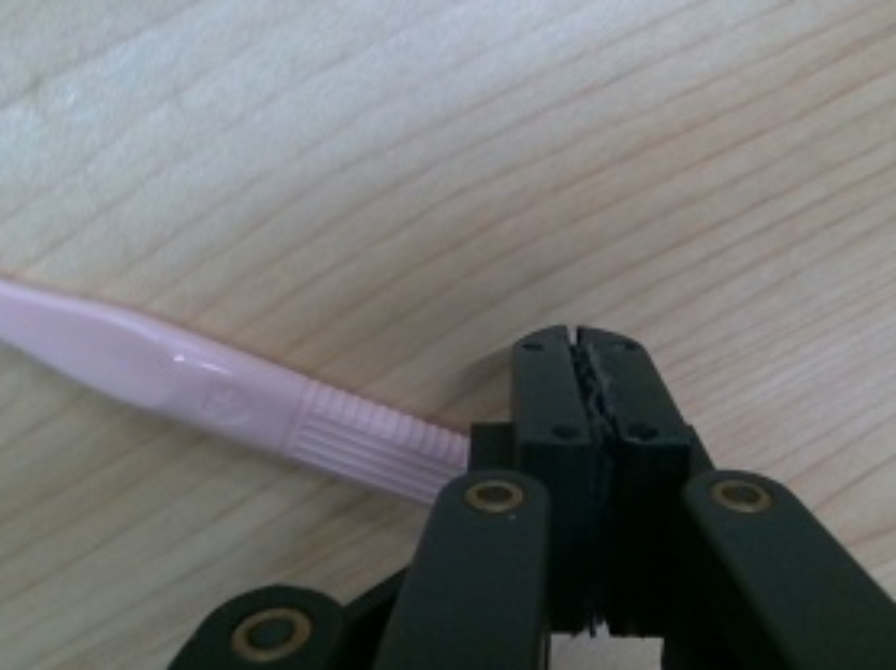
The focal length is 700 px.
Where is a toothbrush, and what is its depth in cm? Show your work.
Location: (124, 352)
Edge pixels: (122, 398), (150, 319)
Span in the image = √((150 - 122)² + (398 - 319)²) = 84 px
Real span ≈ 1.2 cm
Depth = focal length × real span / span in the image = 700 × 1.2 / 84 = 10.0 cm
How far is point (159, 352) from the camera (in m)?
0.097
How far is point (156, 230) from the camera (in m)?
0.094
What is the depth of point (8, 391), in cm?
9.4
